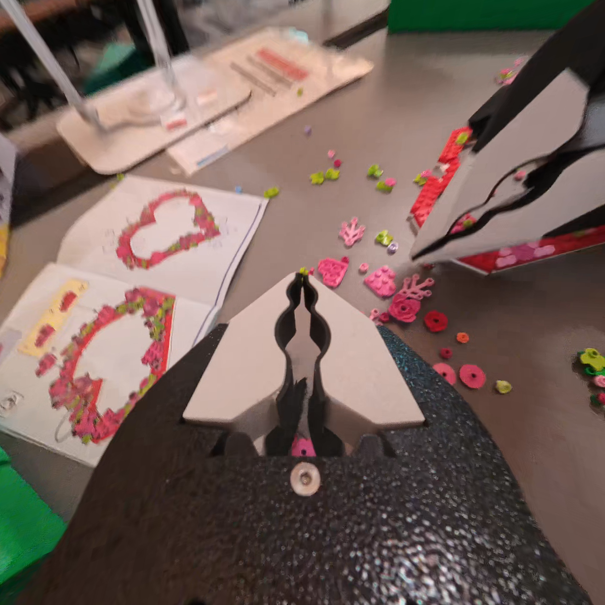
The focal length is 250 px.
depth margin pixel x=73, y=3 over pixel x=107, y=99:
57.9 centimetres
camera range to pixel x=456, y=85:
32.2 centimetres
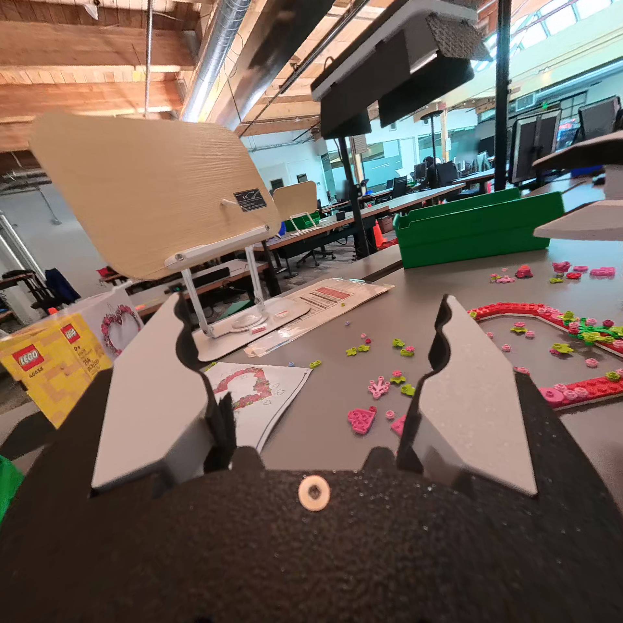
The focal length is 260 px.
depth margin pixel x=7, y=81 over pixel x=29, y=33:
68.8 centimetres
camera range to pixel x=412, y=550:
4.3 centimetres
